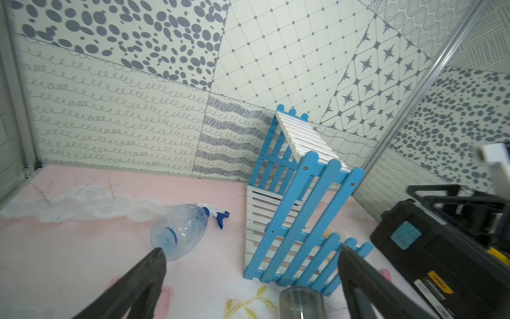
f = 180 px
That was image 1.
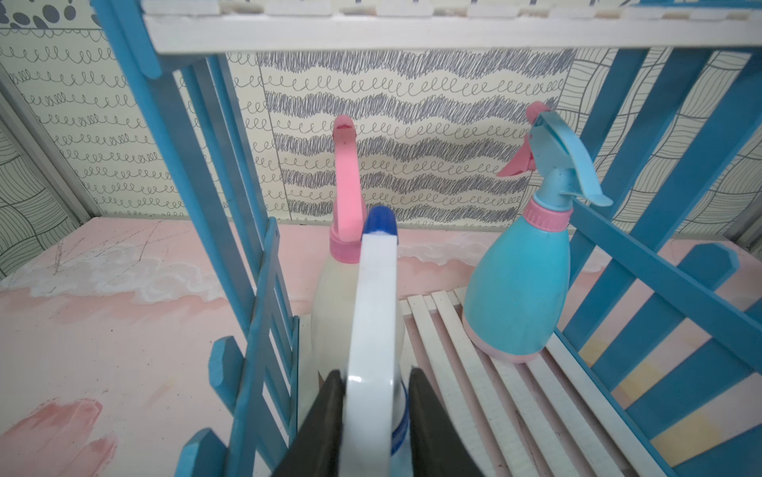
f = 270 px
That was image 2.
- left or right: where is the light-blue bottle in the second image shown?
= right
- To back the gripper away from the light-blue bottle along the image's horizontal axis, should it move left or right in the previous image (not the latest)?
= right
